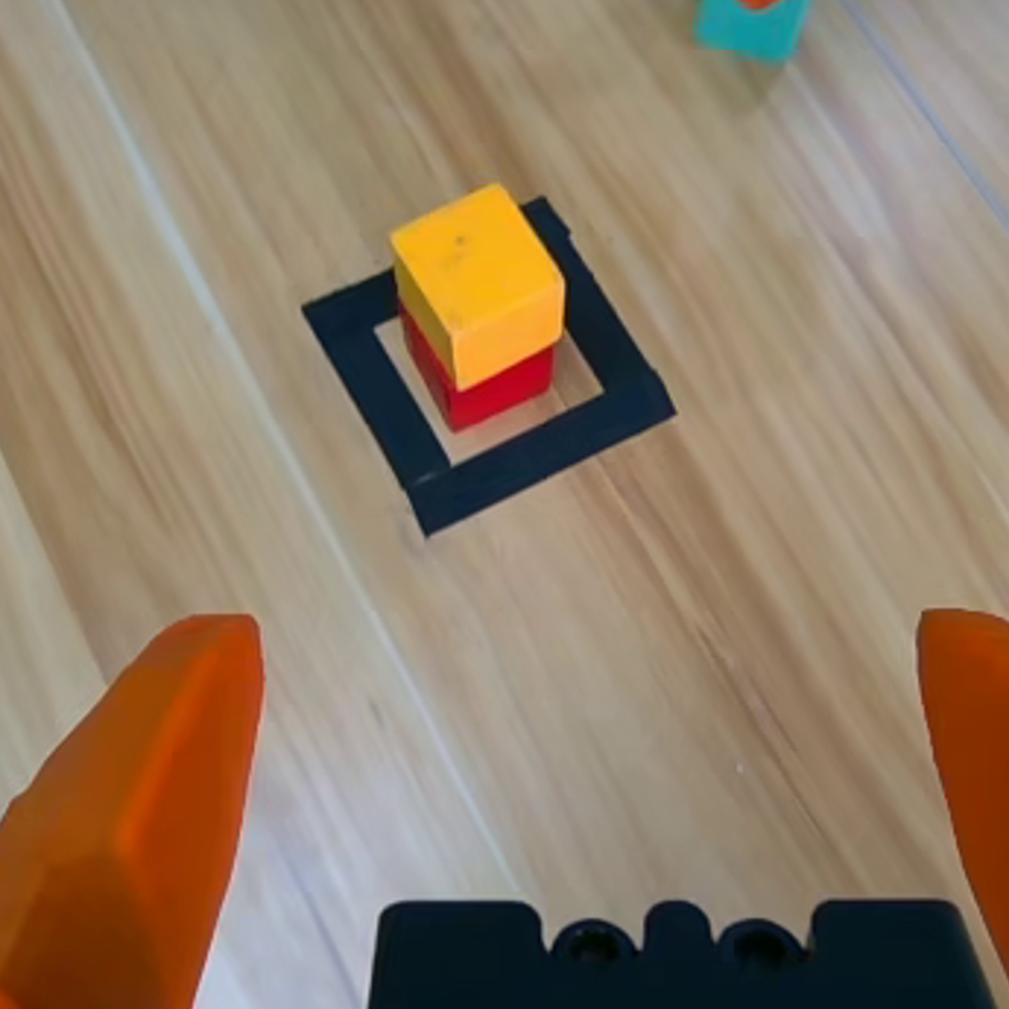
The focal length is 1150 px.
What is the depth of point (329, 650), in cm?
39.2
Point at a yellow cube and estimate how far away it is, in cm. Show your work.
Position in the image: (478, 285)
Edge pixels: (440, 211), (519, 360)
Apparent size = sqrt((519 - 440)**2 + (360 - 211)**2) = 169 px
Real size ~ 5.2 cm
Depth = focal length * real size / apparent size = 1150 * 5.2 / 169 = 35.4 cm
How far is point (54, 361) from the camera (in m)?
0.42
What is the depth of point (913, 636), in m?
0.40
